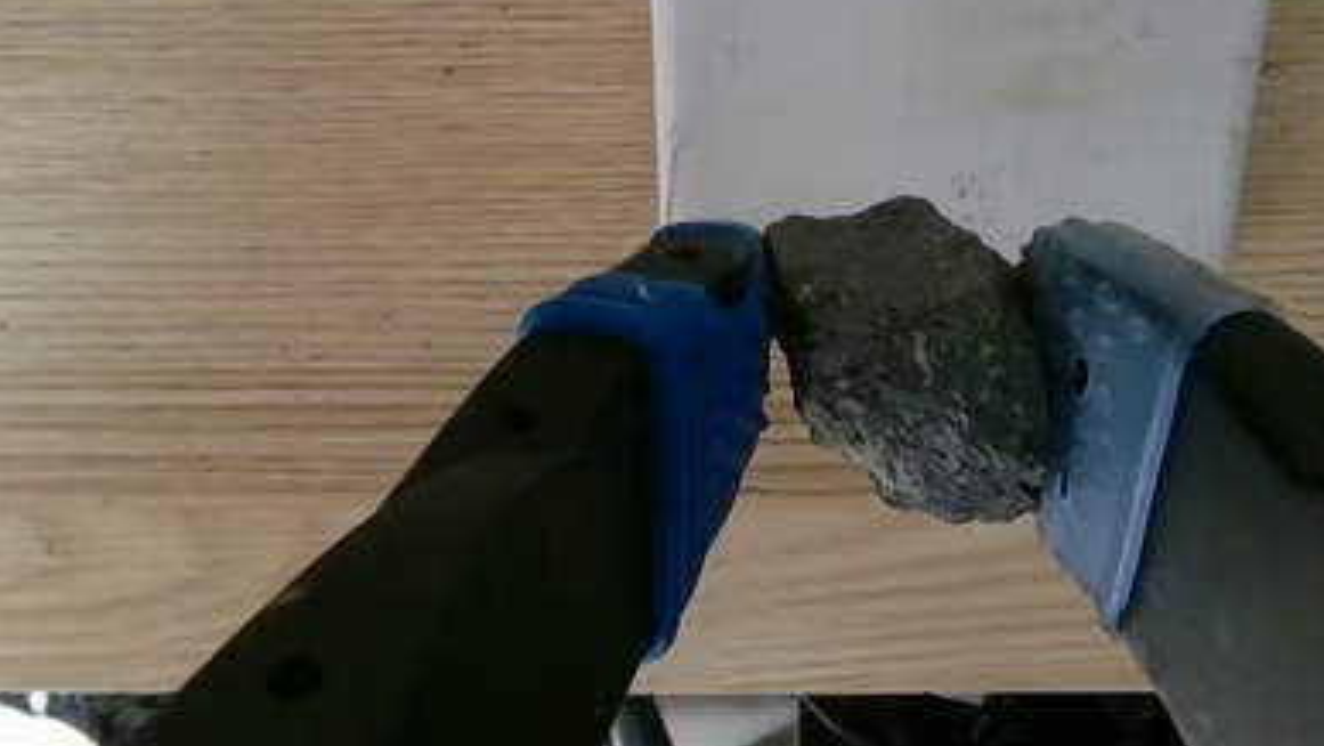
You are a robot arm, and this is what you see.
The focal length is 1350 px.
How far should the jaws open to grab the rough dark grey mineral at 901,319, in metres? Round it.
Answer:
~0.02 m
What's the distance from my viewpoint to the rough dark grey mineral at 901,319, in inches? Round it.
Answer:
~5 in
